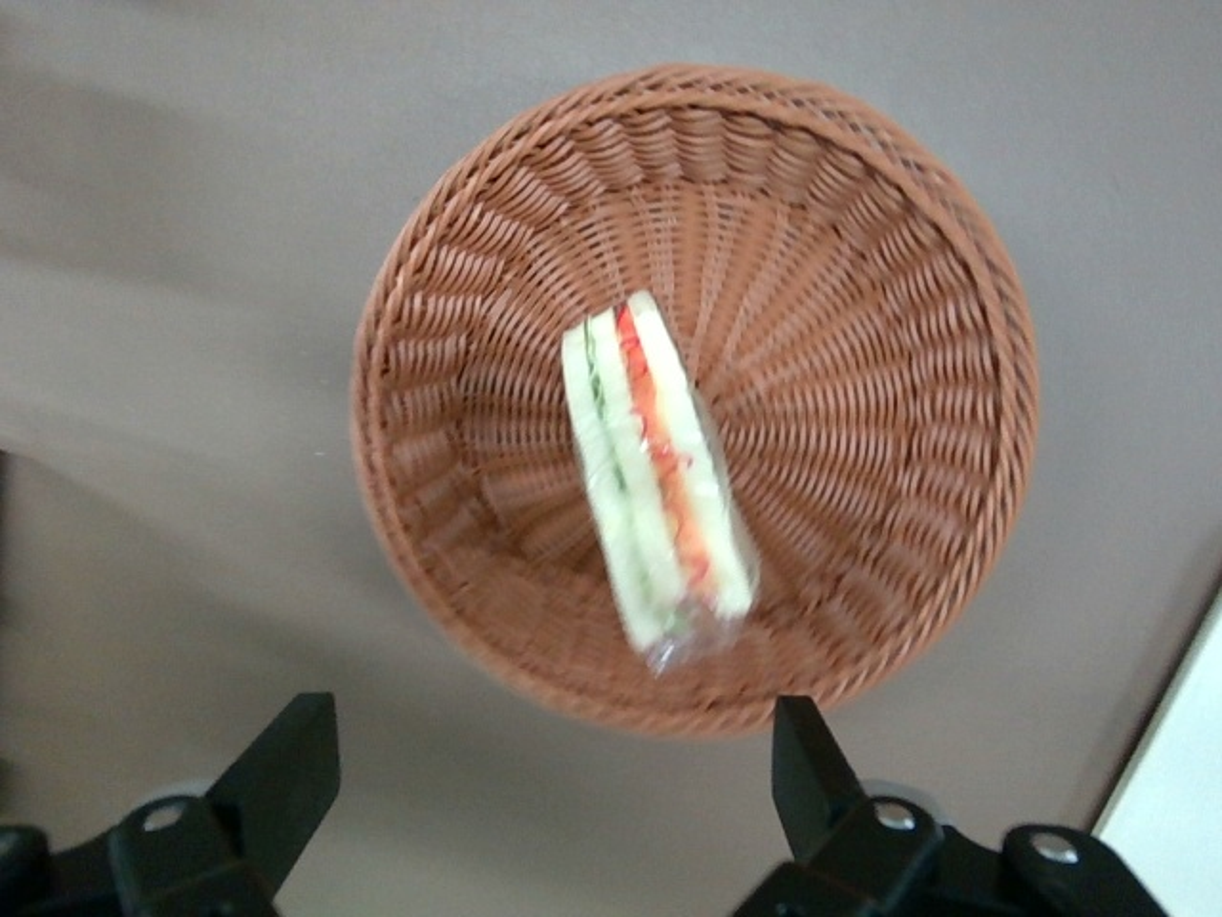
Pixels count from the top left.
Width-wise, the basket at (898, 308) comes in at 0.288 m.
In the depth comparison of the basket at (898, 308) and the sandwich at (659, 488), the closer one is the sandwich.
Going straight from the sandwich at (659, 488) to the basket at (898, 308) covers 0.149 m.
